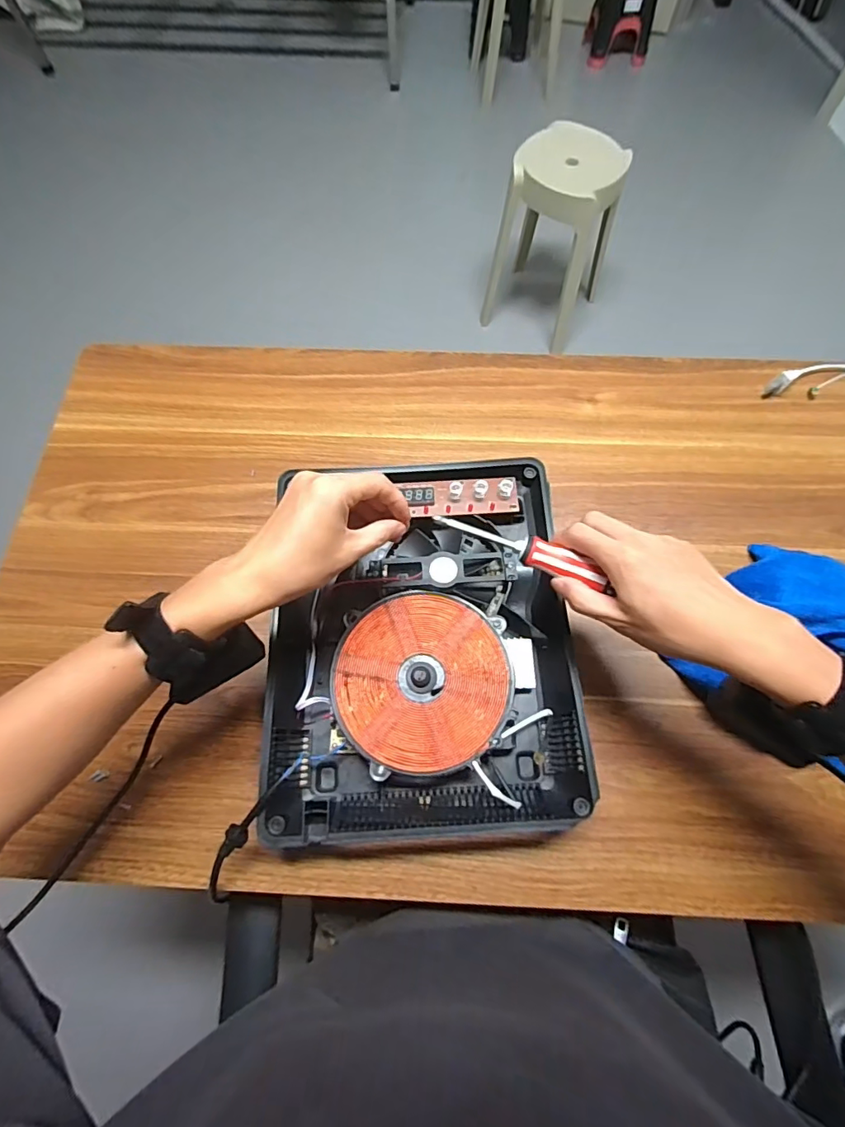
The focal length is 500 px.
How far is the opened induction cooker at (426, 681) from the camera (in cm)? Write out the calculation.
Opposite edges: (426, 468), (426, 844)
Real size ~ 35.8 cm
Apparent size = 844 - 468 = 376 px
Distance = focal length * real size / apparent size = 500 * 35.8 / 376 = 47.6 cm
